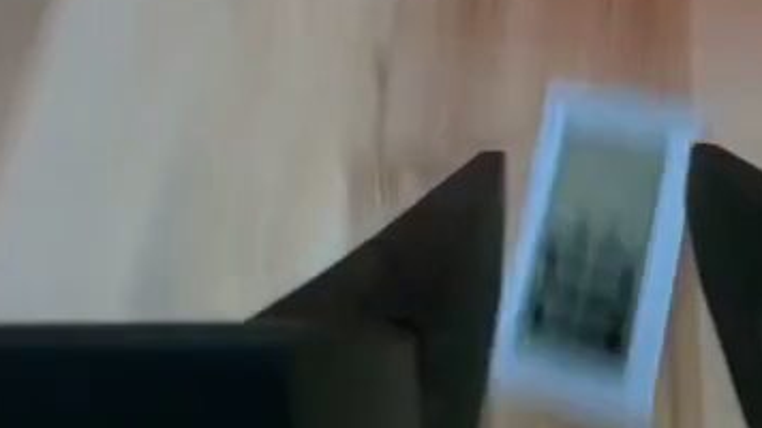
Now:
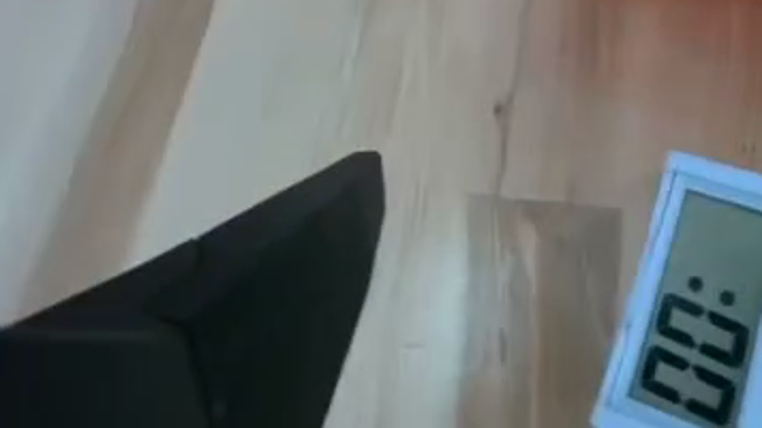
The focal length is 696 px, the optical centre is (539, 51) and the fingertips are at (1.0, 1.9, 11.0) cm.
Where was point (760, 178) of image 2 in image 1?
[643, 112]
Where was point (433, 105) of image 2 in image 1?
[308, 60]
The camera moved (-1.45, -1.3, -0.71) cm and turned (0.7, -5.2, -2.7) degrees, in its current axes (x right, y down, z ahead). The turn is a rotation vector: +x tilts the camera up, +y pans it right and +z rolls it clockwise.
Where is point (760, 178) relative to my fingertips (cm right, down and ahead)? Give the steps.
Same point in image 1: (643, 112)
Lens distortion: small
With the camera's turn undone = (643, 112) rotated by (-0.7, 5.2, 2.7) degrees = (706, 128)
Disparity in x = 706 - 760 = -54 px
Pixels from centre = 706 - 539 = 167 px
Depth = (focal length * move right - pixels from centre * move ahead) / disparity = (696 * (-1.45) - 167 * (-0.71)) / (-54) = (-1009.2 - (-118.57)) / (-54) = -890.63 / (-54) = 16.5 cm
Right of the camera = (x - centre x) * depth / focal length = (760 - 539) * 16.5 / 696 = 5.2 cm
Down from the camera = (y - centre y) * depth / focal length = (178 - 51) * 16.5 / 696 = 3.0 cm
From the fingertips = (right, down, depth) - fingertips = (5.2, 3.0, 16.5) - (1.0, 1.9, 11.0) = (4.2, 1.1, 5.5) cm
If I closed now, would that point be between the fingertips? no
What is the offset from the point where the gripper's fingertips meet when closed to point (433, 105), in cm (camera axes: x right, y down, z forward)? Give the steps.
Same point in image 1: (308, 60)
Lens distortion: small
With the camera's turn undone = (308, 60) rotated by (-0.7, 5.2, 2.7) degrees = (376, 59)
Disparity in x = 376 - 433 = -57 px
Pixels from centre = 376 - 539 = -163 px
Depth = (focal length * move right - pixels from centre * move ahead) / disparity = (696 * (-1.45) - (-163) * (-0.71)) / (-57) = (-1009.2 - 115.73) / (-57) = -1124.93 / (-57) = 19.7 cm
Right of the camera = (x - centre x) * depth / focal length = (433 - 539) * 19.7 / 696 = -3.0 cm
Down from the camera = (y - centre y) * depth / focal length = (105 - 51) * 19.7 / 696 = 1.5 cm
From the fingertips = (right, down, depth) - fingertips = (-3.0, 1.5, 19.7) - (1.0, 1.9, 11.0) = (-4.0, -0.4, 8.7) cm
If I closed now, would that point be between the fingertips? no
